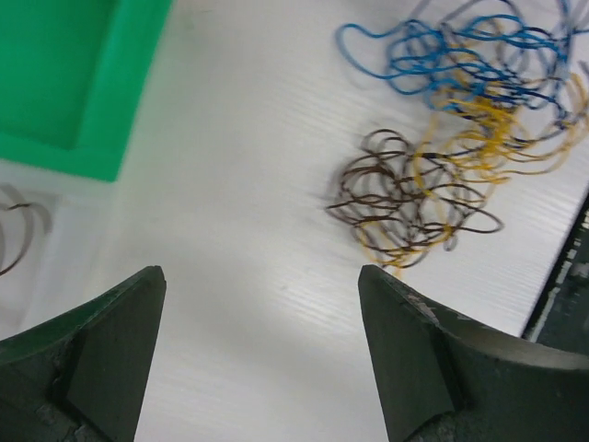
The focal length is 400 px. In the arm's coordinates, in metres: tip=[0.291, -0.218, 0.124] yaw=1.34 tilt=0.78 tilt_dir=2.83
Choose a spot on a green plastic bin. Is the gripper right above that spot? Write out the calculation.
Green plastic bin: pixel (8, 77)
Spot straight below the gripper: (248, 232)
Gap right in the picture ≈ -0.141 m
Gap up in the picture ≈ 0.095 m
Picture right, in the arm's axes = (cos(yaw), sin(yaw)) = (cos(1.34), sin(1.34)) = (0.229, 0.973)
Picture up, in the arm's axes = (-sin(yaw), cos(yaw)) = (-0.973, 0.229)
Move = gap right × picture right + gap up × picture up = -0.141 × (0.229, 0.973) + 0.095 × (-0.973, 0.229) = (-0.125, -0.115) m
Target = tip + move = (0.291, -0.218) + (-0.125, -0.115) = (0.166, -0.333) m
Length of the move = √((-0.125)² + (-0.115)²) = 0.170 m
Lined up (within 0.02 m)? 0.170 ≥ 0.02, so no
